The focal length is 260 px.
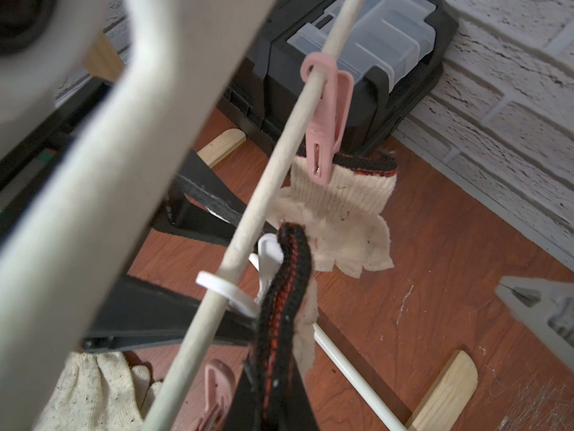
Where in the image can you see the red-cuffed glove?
(287,271)

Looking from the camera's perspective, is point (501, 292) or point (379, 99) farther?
point (501, 292)

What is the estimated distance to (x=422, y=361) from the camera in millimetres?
321

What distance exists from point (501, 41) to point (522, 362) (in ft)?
1.09

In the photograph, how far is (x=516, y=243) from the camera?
0.37 m

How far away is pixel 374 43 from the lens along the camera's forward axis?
0.24 metres

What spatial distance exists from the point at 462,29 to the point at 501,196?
0.704ft

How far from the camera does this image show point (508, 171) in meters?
0.34

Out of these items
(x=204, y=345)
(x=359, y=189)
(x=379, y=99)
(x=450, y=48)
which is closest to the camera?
(x=204, y=345)

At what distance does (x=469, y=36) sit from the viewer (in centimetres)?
27.8

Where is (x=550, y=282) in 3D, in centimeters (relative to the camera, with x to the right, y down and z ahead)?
(33.7, 8.0, 35.3)

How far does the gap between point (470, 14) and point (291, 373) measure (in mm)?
349

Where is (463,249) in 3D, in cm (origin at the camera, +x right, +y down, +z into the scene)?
(23.8, 4.2, 36.6)

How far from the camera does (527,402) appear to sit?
311 millimetres

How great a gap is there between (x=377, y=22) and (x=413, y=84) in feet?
0.24

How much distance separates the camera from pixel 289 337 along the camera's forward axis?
73 millimetres

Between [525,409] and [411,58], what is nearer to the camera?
[411,58]

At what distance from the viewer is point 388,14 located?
0.26 metres
